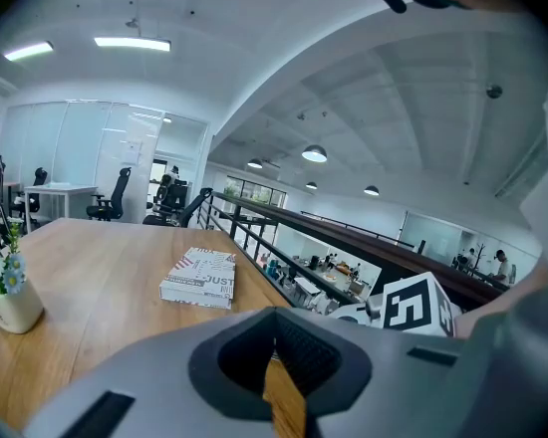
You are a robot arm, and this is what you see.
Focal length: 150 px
1. What distance separates the spot at (300,352) from the camera, in metres?
0.06
2. Would you say the spot at (341,123) sits under 2 m away from the camera?
no
3. Camera distance of the spot at (155,324), in metres?
0.20
